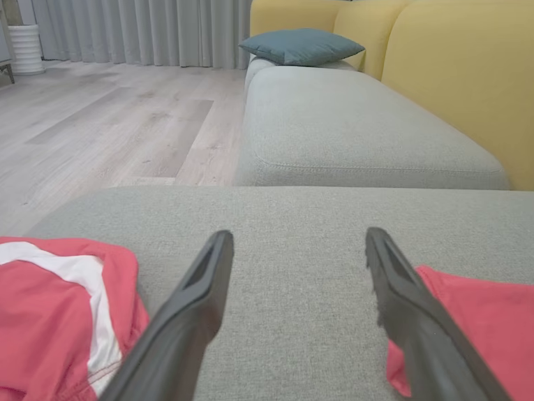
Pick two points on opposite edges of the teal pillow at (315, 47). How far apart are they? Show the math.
Physical size ≈ 64.0 cm
Opposite edges: (240, 47), (363, 47)
Apparent size = 363 - 240 = 123 px
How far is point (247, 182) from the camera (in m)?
0.671
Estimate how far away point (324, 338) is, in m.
0.249
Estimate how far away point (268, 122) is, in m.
0.798
